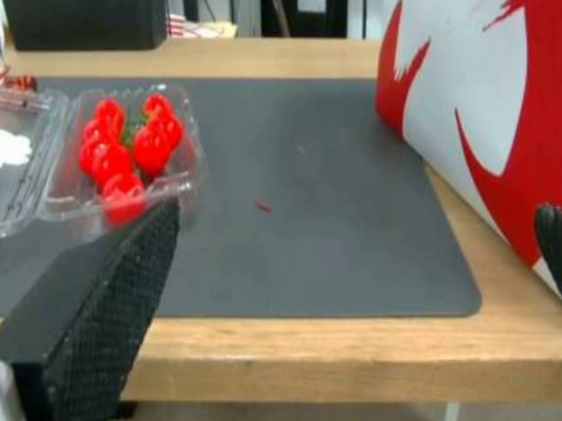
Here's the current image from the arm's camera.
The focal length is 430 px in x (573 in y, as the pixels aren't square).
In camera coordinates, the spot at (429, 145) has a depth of 35cm.
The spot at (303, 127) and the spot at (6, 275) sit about 28cm from each other.
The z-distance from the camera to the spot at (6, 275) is 29cm.
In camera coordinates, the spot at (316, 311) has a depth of 25cm.
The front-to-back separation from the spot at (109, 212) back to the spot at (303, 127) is 17cm.
